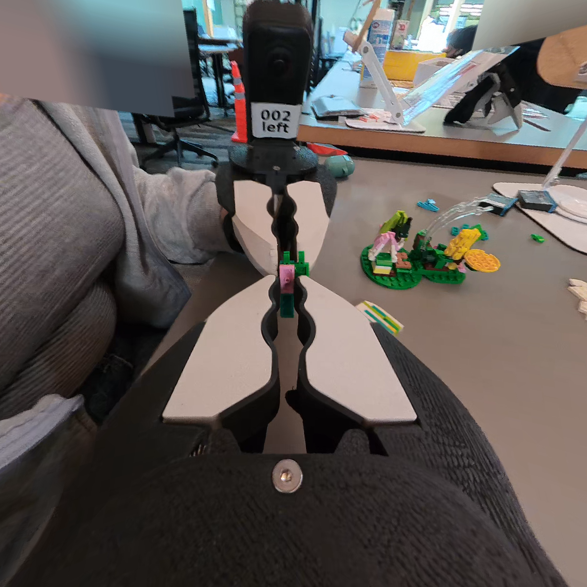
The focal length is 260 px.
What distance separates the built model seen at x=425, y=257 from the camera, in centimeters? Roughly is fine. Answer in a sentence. The estimated depth of the built model seen at x=425, y=257 from the camera is 28 cm.
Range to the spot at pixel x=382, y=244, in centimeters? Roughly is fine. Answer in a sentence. The range from the camera to the spot at pixel x=382, y=244 is 27 cm.
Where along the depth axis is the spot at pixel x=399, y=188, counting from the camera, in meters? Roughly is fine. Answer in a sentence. The spot at pixel x=399, y=188 appears at a camera distance of 0.46 m.
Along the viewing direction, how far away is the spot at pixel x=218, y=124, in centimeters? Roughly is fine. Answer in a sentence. In this image, the depth of the spot at pixel x=218, y=124 is roughly 360 cm.
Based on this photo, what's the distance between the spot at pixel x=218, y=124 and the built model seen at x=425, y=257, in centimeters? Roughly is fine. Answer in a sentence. Measured in 3D, the distance from the spot at pixel x=218, y=124 to the built model seen at x=425, y=257 is 421 cm.
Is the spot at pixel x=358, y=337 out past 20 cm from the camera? no
